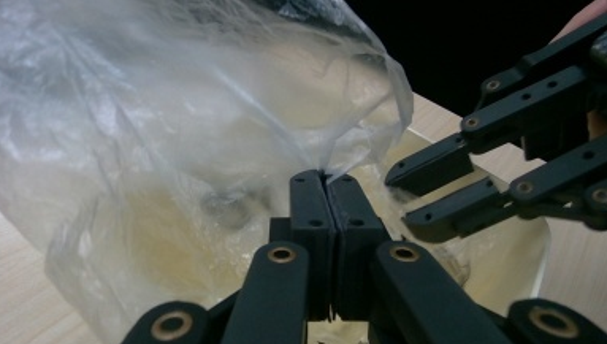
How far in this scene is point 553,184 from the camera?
12.8 centimetres

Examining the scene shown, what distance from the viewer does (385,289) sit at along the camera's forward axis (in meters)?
0.07

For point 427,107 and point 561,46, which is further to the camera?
point 427,107

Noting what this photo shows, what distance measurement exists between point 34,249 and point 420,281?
305 mm

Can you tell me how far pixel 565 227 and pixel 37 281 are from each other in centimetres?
49.4

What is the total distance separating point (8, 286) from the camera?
237 millimetres

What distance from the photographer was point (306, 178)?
0.390ft

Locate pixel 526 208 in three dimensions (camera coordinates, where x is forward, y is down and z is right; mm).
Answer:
(134, 14, 86)

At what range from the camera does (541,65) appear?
157 millimetres

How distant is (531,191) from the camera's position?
13.1cm

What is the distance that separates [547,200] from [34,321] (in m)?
0.30

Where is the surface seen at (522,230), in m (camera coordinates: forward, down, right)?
(0.191, 0.032, 0.120)

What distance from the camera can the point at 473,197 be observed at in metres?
0.13

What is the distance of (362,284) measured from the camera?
81 mm

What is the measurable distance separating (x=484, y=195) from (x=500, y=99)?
0.197ft

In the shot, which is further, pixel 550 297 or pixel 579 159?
pixel 550 297

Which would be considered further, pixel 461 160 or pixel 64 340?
pixel 64 340

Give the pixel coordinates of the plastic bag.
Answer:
[195,143]
